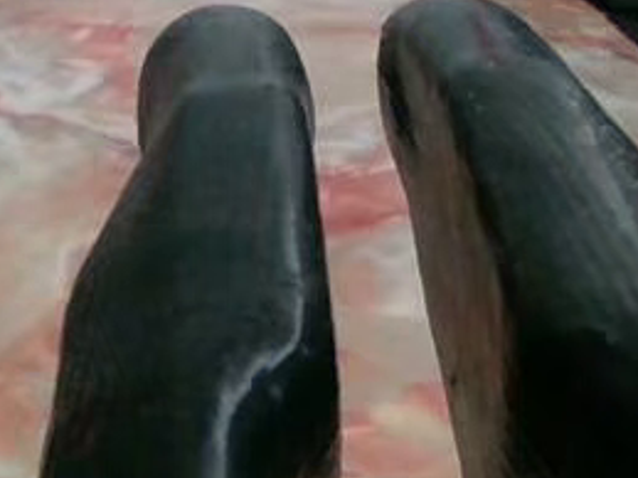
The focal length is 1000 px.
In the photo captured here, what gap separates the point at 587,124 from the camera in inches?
3.01

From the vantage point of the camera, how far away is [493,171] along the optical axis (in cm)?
7.3

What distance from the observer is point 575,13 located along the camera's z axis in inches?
30.79

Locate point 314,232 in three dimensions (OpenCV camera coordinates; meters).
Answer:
(0.000, -0.001, 0.071)

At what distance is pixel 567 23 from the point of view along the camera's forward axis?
2.498 feet

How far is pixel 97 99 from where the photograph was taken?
54.5cm

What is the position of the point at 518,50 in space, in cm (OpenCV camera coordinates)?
(1.7, -1.6, 8.6)

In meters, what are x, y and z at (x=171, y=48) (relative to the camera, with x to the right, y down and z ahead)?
(-0.015, -0.019, 0.098)

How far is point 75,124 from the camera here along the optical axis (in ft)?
1.699

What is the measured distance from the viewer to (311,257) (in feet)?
0.227

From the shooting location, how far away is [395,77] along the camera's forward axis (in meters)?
0.103

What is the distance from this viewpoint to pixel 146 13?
0.686 meters
